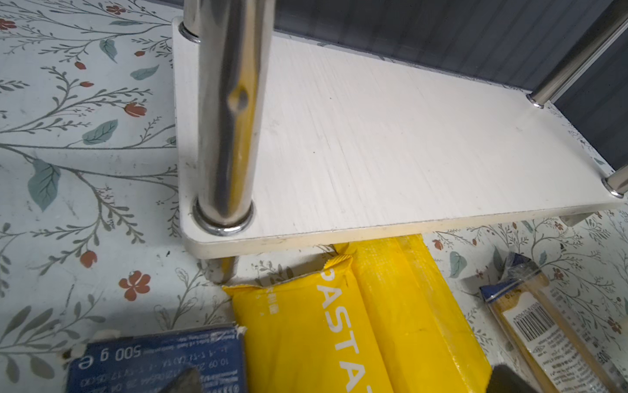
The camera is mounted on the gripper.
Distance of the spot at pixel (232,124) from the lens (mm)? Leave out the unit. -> 108
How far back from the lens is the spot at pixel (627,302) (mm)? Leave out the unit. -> 313
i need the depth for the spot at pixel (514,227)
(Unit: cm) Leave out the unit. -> 33.1
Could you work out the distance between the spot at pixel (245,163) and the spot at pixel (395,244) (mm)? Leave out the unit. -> 145
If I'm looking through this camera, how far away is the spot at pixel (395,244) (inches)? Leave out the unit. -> 8.9
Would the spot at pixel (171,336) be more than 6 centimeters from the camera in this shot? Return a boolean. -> True
